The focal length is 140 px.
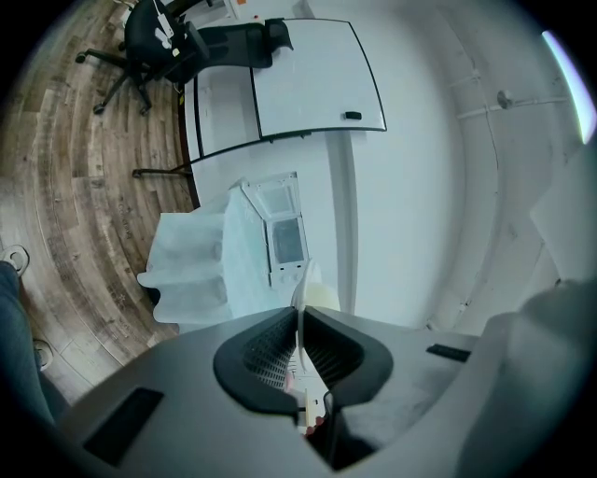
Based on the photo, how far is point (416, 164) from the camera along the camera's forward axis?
1.02m

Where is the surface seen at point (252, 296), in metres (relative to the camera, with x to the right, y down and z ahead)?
(-0.191, 0.234, 0.534)

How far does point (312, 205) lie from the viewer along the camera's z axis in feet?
4.17

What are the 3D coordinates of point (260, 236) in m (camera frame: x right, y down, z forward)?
(-0.228, -0.014, 0.816)

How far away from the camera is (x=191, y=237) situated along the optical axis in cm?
37.5

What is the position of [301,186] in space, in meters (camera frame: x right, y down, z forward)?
(0.022, -0.468, 1.202)

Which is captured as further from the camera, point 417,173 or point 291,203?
point 417,173

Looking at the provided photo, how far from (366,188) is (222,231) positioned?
1126 millimetres

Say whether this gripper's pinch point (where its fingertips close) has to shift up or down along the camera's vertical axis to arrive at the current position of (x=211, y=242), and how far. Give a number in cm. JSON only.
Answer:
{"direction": "up", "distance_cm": 4.4}

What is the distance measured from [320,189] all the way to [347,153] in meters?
0.39

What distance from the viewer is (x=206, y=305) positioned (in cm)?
34.0

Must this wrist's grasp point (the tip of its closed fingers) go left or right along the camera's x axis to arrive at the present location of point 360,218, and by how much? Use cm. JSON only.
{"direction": "right", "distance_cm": 53.0}

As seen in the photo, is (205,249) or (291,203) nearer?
(205,249)

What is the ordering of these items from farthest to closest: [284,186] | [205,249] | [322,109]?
[322,109] > [284,186] > [205,249]

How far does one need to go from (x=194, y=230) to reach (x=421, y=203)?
5.881ft

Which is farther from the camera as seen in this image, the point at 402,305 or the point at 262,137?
the point at 402,305

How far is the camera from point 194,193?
113.8cm

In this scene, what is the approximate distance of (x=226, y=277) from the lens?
14.45 inches

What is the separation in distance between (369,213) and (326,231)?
0.44m

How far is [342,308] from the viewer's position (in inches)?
70.86

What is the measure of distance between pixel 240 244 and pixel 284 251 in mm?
411

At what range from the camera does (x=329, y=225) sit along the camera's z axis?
4.436ft

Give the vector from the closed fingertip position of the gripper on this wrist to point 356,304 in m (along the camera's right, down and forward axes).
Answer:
(0.692, 0.749, 1.446)

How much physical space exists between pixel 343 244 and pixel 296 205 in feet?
2.77

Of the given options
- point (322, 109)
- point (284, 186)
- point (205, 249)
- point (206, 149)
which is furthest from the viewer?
point (206, 149)

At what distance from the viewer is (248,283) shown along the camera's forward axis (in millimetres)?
524

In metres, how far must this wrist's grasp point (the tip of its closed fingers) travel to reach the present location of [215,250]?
0.36
